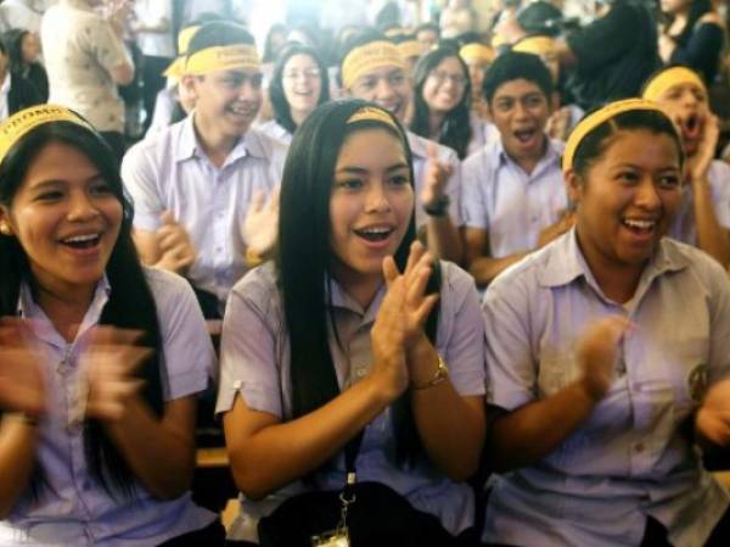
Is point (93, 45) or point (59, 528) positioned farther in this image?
point (93, 45)

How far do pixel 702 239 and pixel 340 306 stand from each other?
156 cm

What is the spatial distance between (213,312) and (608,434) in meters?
1.38

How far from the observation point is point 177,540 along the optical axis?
159 centimetres

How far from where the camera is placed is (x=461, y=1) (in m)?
7.32

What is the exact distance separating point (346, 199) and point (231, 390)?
397 mm

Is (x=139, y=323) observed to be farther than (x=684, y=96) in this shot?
No

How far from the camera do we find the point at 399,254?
1725 millimetres

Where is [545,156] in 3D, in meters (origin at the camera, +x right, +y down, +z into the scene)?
(0.63, -0.41, 3.08)

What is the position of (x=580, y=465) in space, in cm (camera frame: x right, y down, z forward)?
(39, 35, 162)

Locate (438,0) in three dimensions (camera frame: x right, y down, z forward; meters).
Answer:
(0.71, -2.64, 8.59)

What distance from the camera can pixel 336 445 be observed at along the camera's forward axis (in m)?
1.45

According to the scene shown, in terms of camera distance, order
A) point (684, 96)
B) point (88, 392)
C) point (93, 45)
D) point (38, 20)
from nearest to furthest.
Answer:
point (88, 392) → point (684, 96) → point (93, 45) → point (38, 20)

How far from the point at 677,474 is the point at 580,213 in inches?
20.6

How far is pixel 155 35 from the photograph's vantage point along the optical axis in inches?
238

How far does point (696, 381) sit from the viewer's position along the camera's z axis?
1646 mm

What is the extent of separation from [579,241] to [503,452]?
1.42 feet

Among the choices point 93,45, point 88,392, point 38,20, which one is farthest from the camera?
point 38,20

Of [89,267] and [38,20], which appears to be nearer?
[89,267]

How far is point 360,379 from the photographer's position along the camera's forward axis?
159 cm

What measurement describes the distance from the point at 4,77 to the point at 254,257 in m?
2.27

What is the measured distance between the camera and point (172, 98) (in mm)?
5066

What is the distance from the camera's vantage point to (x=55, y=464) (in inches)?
59.2
